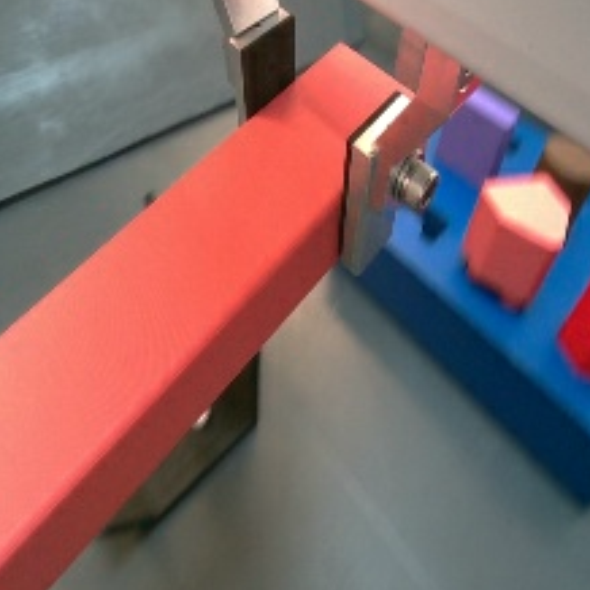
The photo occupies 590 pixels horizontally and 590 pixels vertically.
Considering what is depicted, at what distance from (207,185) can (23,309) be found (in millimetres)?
262

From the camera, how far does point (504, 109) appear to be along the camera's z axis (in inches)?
13.21

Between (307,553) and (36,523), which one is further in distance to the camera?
(307,553)

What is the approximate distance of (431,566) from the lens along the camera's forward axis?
9.93 inches

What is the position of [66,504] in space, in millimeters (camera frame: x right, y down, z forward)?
(-56, 38, 103)

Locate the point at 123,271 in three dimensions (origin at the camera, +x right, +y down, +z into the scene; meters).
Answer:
(-0.051, -0.005, 0.124)

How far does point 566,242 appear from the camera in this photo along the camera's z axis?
1.106 ft

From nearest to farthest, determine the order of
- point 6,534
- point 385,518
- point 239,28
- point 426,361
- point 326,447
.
point 6,534 → point 239,28 → point 385,518 → point 326,447 → point 426,361

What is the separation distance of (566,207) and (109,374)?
0.943 ft

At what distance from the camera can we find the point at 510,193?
0.278 m

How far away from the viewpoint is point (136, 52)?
436 mm

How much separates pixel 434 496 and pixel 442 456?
2.4 cm

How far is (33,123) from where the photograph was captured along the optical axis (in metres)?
0.384

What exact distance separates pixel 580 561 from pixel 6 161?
1.629 feet

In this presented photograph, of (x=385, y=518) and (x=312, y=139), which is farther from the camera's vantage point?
(x=385, y=518)

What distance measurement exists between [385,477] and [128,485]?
195mm

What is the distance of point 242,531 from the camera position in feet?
0.833

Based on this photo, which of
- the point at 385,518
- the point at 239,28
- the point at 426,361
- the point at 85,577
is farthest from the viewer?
the point at 426,361

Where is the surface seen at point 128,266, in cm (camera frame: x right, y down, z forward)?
(-4.9, -0.6, 12.5)

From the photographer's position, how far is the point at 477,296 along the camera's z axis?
0.299 meters

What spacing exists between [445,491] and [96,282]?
240mm

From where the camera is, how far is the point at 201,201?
0.133 metres

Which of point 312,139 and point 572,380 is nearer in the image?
point 312,139
